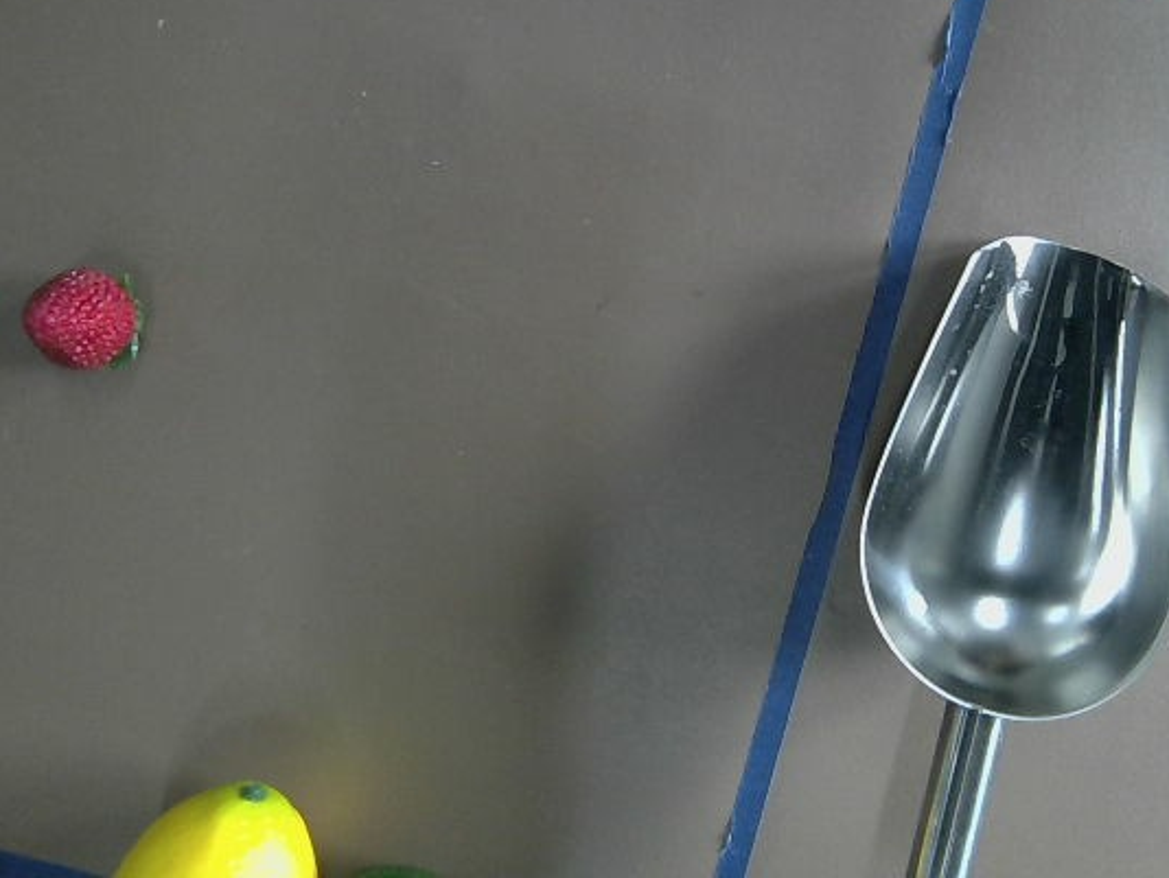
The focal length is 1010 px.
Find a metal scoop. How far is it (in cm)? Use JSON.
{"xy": [1029, 482], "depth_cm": 31.0}
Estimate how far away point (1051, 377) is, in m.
0.31
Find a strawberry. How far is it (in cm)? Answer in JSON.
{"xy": [84, 316], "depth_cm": 31.7}
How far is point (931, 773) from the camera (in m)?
0.32
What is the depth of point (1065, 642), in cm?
30.2
